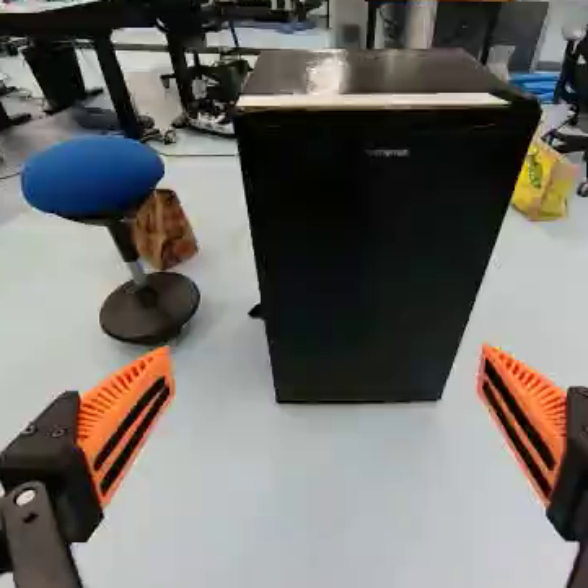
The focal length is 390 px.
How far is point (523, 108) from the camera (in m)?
0.579
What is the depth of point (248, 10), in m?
4.934
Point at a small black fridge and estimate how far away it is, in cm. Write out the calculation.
Location: (381, 248)
Edge pixels: (250, 226), (500, 226)
Size in pixels = 500 - 250 = 250 px
Physical size ≈ 44.8 cm
Depth = focal length * physical size / size in pixels = 390 * 44.8 / 250 = 69.9 cm
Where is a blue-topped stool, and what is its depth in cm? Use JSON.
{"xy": [93, 176], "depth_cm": 86.9}
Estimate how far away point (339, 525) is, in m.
0.836
